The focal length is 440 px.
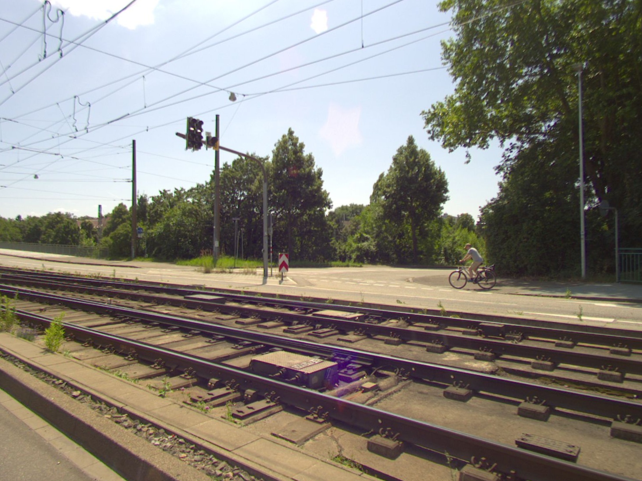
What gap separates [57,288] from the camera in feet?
45.9

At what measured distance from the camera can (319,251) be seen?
5038cm

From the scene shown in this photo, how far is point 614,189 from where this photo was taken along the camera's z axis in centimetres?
2191

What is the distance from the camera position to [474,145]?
27275 mm

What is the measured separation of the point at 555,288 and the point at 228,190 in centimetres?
3398

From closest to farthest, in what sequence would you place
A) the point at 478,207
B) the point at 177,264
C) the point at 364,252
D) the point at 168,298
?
the point at 168,298, the point at 478,207, the point at 177,264, the point at 364,252

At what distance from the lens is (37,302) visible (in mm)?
10696

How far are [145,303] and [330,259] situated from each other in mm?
33410

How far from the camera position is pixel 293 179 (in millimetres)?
38479

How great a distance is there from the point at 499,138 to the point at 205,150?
19.9m

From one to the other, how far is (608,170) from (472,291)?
10.0 metres

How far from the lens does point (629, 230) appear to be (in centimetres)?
1905

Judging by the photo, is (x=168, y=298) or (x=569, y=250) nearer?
(x=168, y=298)

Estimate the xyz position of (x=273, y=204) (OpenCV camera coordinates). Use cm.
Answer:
(-449, -325, 4042)

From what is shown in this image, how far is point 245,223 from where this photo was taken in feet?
138

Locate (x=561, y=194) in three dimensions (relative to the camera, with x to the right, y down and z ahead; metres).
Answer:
(14.08, -2.64, 26.62)

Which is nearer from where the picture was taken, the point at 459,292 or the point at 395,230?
the point at 459,292

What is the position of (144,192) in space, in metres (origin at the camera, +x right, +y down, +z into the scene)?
(-18.85, -4.90, 45.02)

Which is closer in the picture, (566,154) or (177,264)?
(566,154)

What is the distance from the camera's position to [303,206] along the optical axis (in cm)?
3877

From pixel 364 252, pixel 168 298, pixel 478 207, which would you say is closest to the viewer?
pixel 168 298

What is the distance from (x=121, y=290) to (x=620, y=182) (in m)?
23.5

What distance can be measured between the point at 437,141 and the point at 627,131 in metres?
9.39
